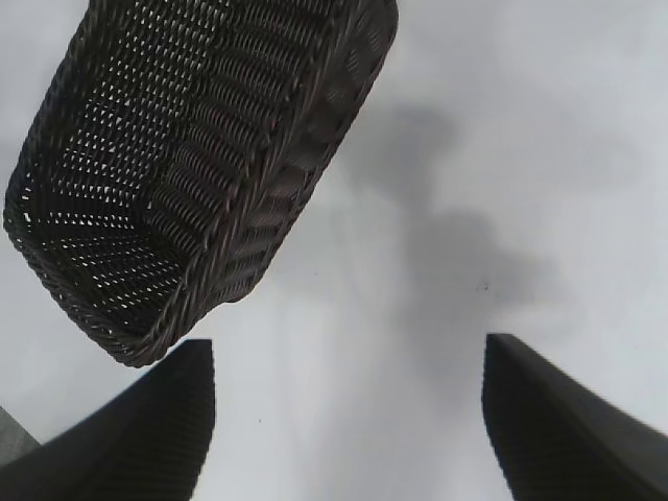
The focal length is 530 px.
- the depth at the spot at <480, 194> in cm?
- 30.9 cm.
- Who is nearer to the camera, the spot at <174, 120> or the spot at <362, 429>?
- The spot at <362, 429>.
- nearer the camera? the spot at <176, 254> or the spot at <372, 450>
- The spot at <372, 450>.
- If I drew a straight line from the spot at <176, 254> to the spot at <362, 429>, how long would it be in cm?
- 17.3 cm.
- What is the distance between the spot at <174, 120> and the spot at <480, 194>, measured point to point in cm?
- 21.8 cm.
